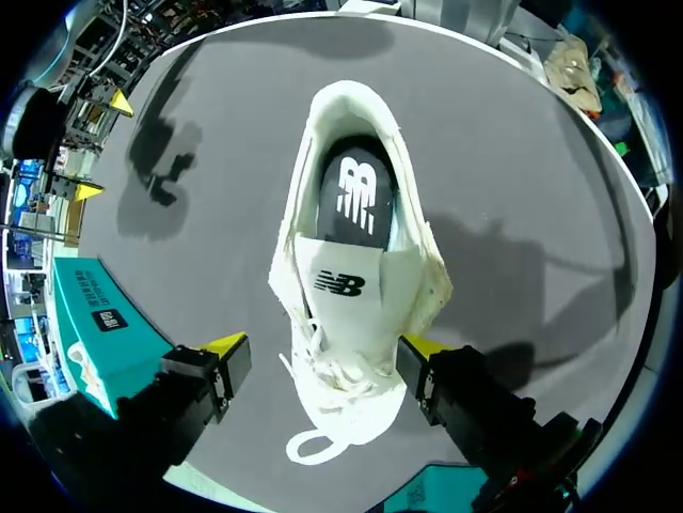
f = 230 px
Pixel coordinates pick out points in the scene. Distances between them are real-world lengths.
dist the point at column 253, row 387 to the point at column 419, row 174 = 30.4cm
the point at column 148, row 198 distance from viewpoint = 27.3cm
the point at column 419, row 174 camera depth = 20.3cm
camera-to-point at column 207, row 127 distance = 25.4cm
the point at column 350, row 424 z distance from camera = 14.4cm
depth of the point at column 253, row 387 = 23.0cm
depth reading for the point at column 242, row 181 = 23.7cm
